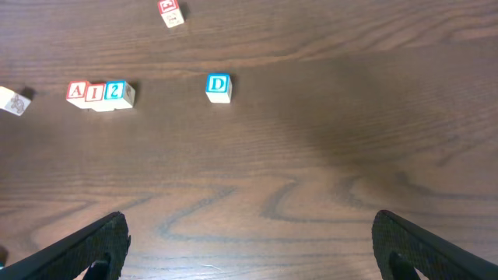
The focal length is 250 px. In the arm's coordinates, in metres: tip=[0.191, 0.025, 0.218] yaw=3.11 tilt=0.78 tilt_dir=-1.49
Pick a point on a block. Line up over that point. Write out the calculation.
Block: pixel (219, 85)
Going straight down, the gripper lands at: (268, 231)
Gap right in the image: about -0.062 m
Gap up in the image: about 0.189 m
Image right, in the arm's axes = (cos(yaw), sin(yaw)) = (cos(3.11), sin(3.11)) = (-1.000, 0.032)
Image up, in the arm's axes = (-sin(yaw), cos(yaw)) = (-0.032, -1.000)
Move = gap right * image right + gap up * image up = -0.062 * (-1.000, 0.032) + 0.189 * (-0.032, -1.000) = (0.056, -0.191) m
New position = tip + move = (0.191, 0.025) + (0.056, -0.191) = (0.247, -0.166) m
Distance to move = sqrt(0.056^2 + (-0.191)^2) = 0.199 m
Lined up to begin with (within 0.02 m)? 0.199 >= 0.02, so no
